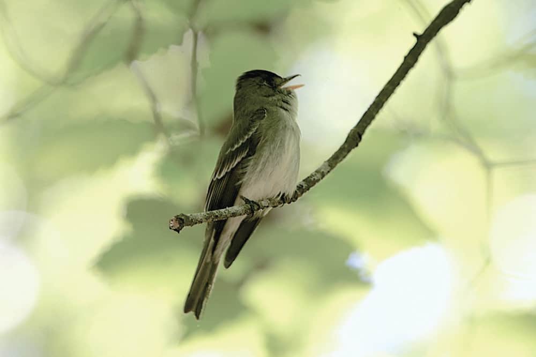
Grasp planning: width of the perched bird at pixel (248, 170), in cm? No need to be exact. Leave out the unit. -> 4
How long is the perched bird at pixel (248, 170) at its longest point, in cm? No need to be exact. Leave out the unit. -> 14
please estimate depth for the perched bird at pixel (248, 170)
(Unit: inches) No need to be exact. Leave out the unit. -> 19
